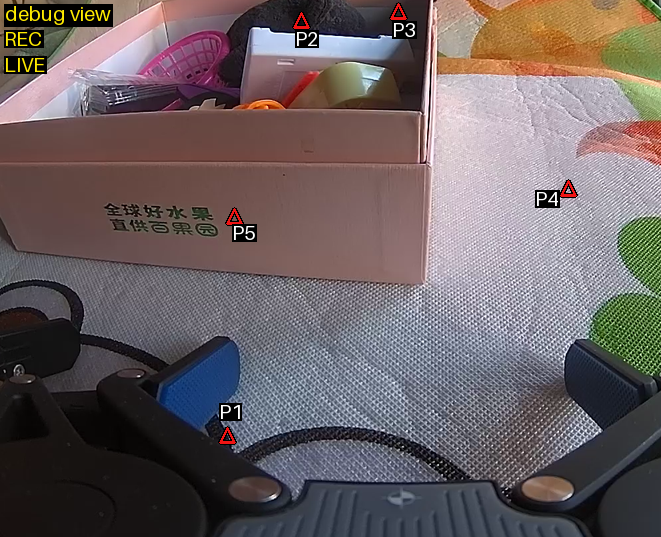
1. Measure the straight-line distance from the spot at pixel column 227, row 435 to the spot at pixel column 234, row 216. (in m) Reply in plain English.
Straight-line distance, the spot at pixel column 227, row 435 to the spot at pixel column 234, row 216: 0.074 metres.
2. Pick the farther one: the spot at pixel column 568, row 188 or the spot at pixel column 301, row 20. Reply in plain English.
Ranking the spot at pixel column 568, row 188 and the spot at pixel column 301, row 20 by depth, the farther comes out as the spot at pixel column 301, row 20.
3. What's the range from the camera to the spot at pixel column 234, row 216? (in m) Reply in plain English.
The distance from the camera to the spot at pixel column 234, row 216 comes out to 0.171 metres.
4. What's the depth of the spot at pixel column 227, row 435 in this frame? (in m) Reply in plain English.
The spot at pixel column 227, row 435 sits 0.141 metres from the camera.
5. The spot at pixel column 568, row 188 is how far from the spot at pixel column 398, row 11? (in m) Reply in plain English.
Measured point to point, the spot at pixel column 398, row 11 and the spot at pixel column 568, row 188 are 0.144 metres apart.
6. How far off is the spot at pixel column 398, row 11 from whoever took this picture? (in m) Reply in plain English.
Along the camera's viewing axis, the spot at pixel column 398, row 11 is 0.262 metres out.
